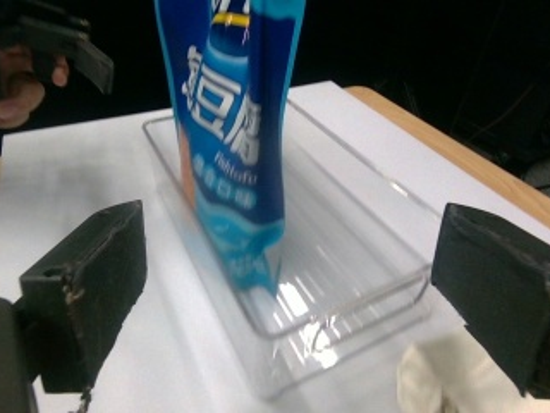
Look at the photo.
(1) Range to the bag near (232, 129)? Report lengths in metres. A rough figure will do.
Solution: Depth: 0.22 m.
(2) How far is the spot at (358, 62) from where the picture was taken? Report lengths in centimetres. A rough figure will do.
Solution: Approximately 146 cm.
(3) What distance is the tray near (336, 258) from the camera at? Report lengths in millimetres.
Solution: 337 mm, roughly.
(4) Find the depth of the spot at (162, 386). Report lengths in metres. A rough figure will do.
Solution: It's about 0.24 m away.
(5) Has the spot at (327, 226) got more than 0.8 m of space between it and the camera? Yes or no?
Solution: No.
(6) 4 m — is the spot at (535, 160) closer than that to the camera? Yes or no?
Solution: Yes.
